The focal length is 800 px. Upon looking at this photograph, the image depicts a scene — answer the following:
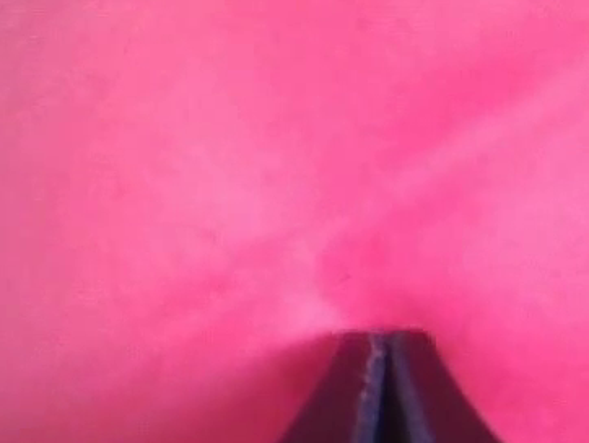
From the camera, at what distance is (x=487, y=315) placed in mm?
117

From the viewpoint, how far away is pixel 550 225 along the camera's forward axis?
11.4 centimetres

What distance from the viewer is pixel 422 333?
117 mm

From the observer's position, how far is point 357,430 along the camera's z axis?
8.9cm

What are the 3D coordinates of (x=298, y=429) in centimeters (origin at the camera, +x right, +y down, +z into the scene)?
(0.1, 2.3, 9.0)

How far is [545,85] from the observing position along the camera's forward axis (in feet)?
0.374

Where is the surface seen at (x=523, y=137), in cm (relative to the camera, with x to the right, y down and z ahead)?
(3.4, -1.2, 11.5)

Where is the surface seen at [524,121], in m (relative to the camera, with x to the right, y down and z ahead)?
(0.034, -0.015, 0.115)

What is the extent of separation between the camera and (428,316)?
119mm

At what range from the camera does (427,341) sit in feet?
0.370

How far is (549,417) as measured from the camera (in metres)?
0.114

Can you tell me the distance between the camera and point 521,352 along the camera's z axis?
115mm
